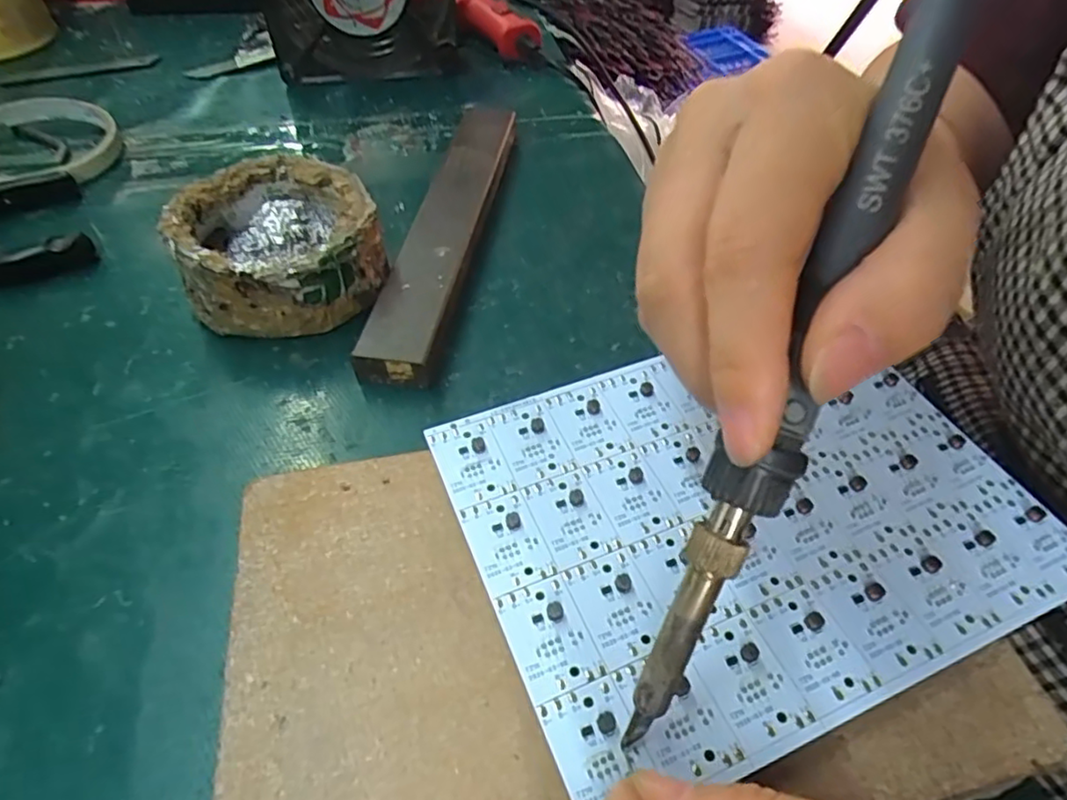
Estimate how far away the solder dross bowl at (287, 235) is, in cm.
27.8
